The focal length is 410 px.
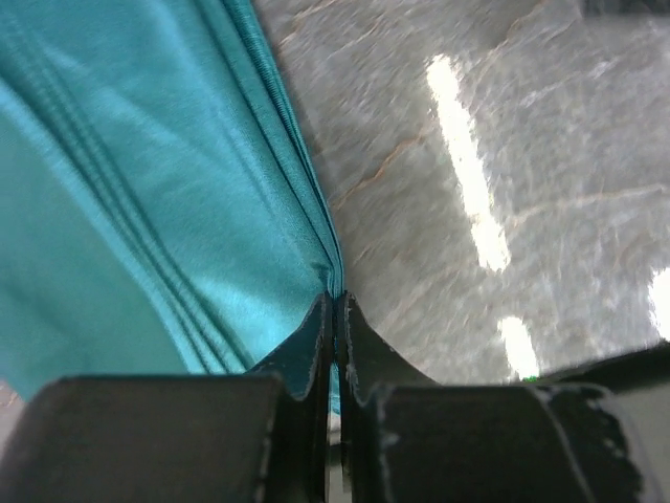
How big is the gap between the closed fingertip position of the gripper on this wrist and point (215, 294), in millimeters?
49

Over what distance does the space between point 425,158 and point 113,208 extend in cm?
11.1

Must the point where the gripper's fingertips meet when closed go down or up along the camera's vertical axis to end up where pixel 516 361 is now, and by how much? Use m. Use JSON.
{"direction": "down", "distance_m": 0.027}

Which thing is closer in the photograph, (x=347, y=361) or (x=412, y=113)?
(x=347, y=361)

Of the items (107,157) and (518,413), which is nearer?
(518,413)

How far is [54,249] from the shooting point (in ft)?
0.509

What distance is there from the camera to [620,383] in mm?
176

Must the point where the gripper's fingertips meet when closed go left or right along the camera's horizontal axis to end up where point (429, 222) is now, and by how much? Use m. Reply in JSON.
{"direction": "right", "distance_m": 0.034}

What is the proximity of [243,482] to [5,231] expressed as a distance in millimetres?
176

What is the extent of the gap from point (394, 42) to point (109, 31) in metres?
0.088

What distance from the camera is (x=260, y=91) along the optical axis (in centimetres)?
13.1

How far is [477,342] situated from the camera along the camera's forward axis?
16.9cm

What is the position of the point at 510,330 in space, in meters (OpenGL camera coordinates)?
(0.069, -0.031, -0.166)

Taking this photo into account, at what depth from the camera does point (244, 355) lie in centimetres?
17.0

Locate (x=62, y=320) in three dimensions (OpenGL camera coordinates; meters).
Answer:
(-0.116, -0.028, -0.168)

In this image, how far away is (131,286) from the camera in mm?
157

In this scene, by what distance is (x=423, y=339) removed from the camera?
6.65 inches

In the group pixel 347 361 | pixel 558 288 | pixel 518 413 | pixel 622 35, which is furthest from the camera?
pixel 558 288

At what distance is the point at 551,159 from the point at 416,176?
1.80 inches

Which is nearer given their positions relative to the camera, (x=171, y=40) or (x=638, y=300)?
(x=171, y=40)

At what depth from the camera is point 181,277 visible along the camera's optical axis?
0.514 ft

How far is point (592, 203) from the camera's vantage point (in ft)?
0.472

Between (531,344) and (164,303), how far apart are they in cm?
14.8

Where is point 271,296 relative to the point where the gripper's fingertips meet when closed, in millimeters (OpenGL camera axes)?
(-25, 2, -10)

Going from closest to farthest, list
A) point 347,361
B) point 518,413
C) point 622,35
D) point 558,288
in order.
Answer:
point 518,413 < point 347,361 < point 622,35 < point 558,288

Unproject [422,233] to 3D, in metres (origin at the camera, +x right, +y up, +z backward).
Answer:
(0.030, 0.007, -0.150)
